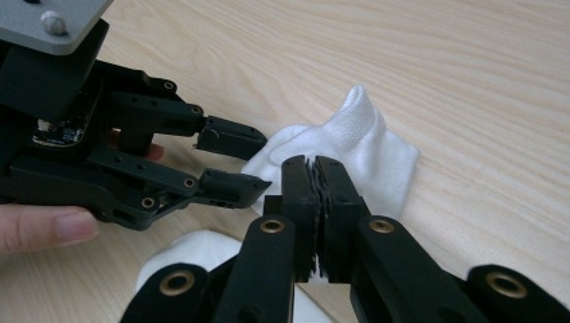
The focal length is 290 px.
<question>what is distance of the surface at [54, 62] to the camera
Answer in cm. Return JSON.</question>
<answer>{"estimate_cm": 10.5}</answer>
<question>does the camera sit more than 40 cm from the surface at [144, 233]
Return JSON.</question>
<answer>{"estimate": false}</answer>
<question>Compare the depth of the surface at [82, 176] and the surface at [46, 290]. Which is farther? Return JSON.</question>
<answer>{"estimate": "surface at [46, 290]"}</answer>
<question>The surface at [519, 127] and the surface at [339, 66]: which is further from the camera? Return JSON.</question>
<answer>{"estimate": "surface at [339, 66]"}</answer>
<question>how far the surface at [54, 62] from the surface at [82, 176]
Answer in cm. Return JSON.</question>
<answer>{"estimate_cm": 4.5}</answer>
